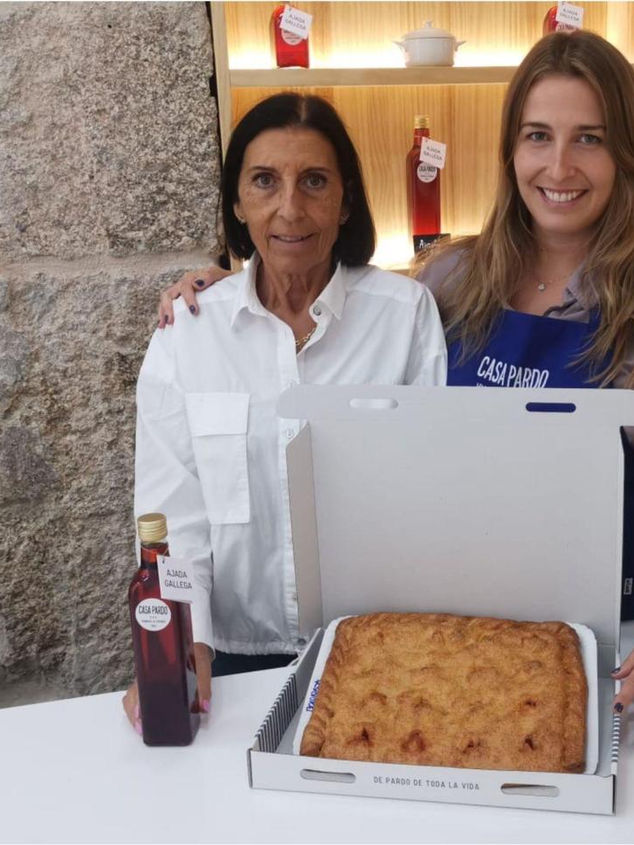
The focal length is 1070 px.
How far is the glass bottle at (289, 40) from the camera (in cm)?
209.8
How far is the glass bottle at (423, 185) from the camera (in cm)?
228.1
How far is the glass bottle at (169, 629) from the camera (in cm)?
105.1
